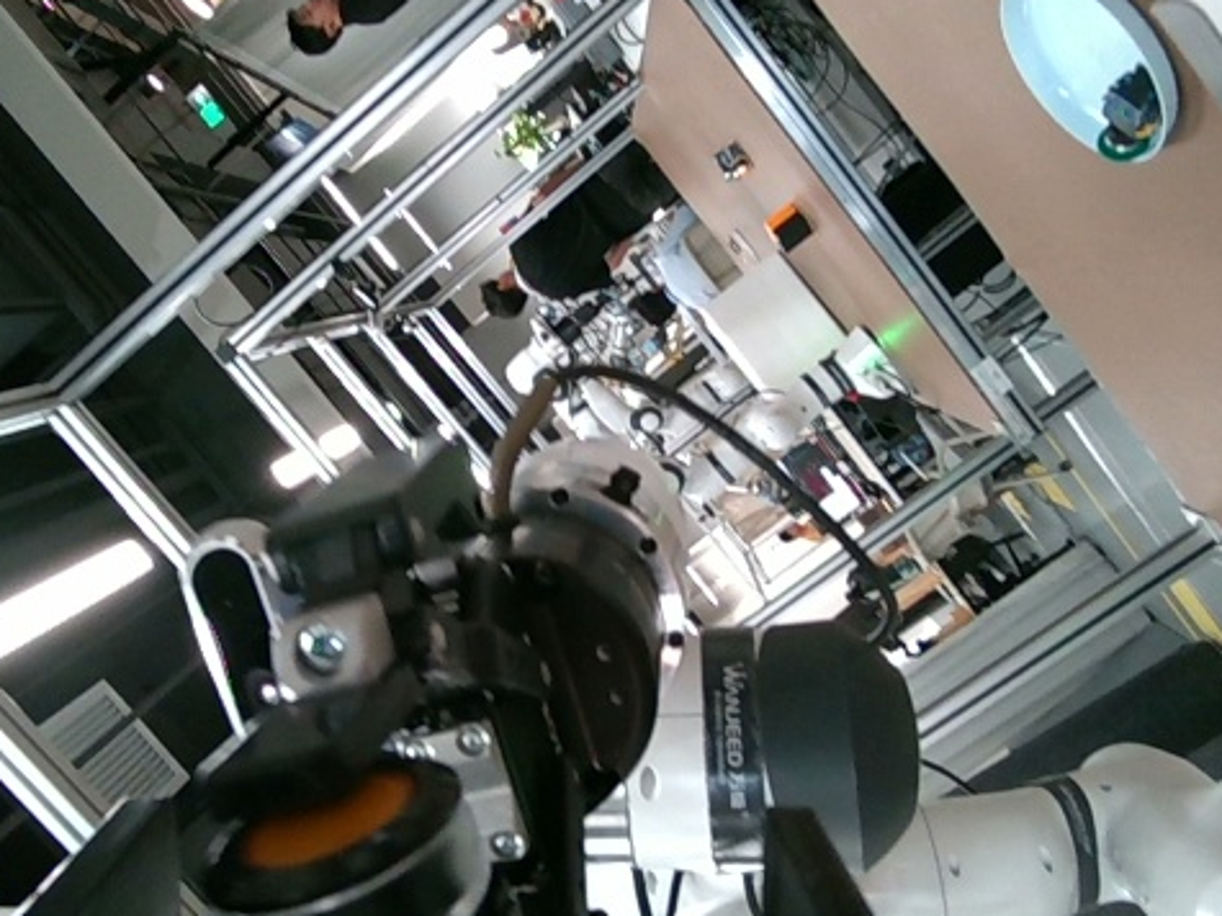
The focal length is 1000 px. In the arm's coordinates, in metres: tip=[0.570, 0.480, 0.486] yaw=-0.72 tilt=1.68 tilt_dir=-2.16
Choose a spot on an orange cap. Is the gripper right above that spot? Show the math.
Orange cap: pixel (328, 832)
Spot straight below the gripper: (478, 827)
Offset right in the image ≈ -0.008 m
Offset up in the image ≈ -0.018 m
Image right, in the arm's axes = (cos(yaw), sin(yaw)) = (cos(-0.72), sin(-0.72)) = (0.752, -0.659)
Image up, in the arm's axes = (-sin(yaw), cos(yaw)) = (0.659, 0.752)
Move = offset right × image right + offset up × image up = -0.008 × (0.752, -0.659) + (-0.018) × (0.659, 0.752) = (-0.018, -0.008) m
Goal = tip + move = (0.570, 0.480) + (-0.018, -0.008) = (0.552, 0.472) m
Distance to move = √((-0.018)² + (-0.008)²) = 0.01970 m
Lined up (within 0.02 m)? 0.01970 < 0.02, so yes
